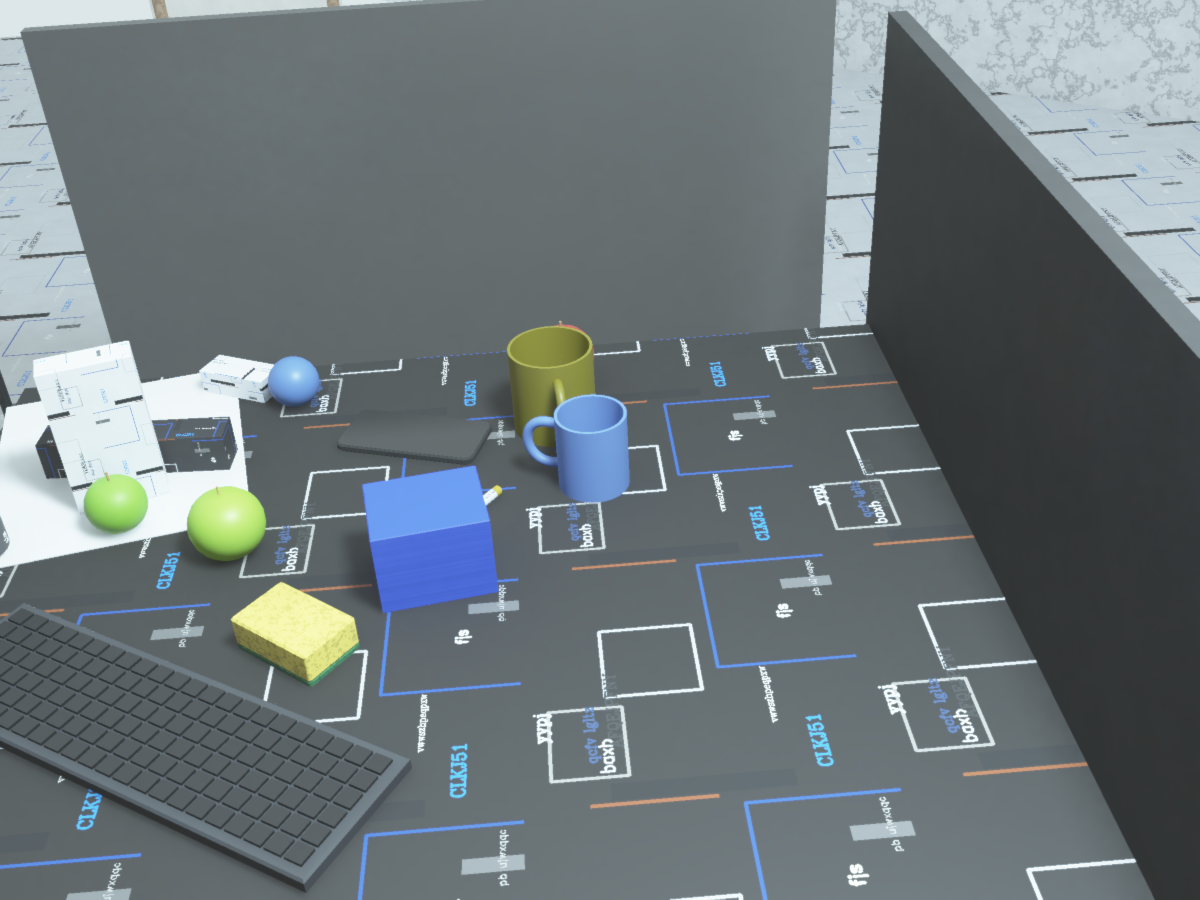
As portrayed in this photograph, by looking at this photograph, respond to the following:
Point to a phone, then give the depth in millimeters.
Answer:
(415, 436), 1408 millimeters

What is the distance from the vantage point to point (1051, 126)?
4082 millimetres

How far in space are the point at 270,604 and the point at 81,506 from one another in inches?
12.13

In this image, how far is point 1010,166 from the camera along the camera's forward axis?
1060 millimetres

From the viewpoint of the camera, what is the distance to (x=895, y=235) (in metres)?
1.43

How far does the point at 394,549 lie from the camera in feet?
3.76

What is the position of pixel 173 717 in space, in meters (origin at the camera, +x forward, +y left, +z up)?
(1.064, 0.347, -0.218)

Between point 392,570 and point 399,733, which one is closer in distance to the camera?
point 399,733

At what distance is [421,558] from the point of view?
115.8 cm

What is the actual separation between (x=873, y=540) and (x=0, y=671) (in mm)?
786

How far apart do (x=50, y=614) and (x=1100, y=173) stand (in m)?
3.36

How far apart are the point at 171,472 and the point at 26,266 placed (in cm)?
253.7

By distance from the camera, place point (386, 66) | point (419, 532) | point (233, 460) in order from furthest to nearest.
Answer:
point (386, 66) → point (233, 460) → point (419, 532)

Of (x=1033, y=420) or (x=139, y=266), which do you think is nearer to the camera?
(x=1033, y=420)

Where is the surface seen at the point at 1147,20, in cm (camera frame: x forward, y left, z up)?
(399.5, -167.1, 131.1)

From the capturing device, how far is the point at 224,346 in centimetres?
192.0

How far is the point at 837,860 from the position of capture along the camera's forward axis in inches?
36.78

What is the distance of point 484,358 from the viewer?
61.32 inches
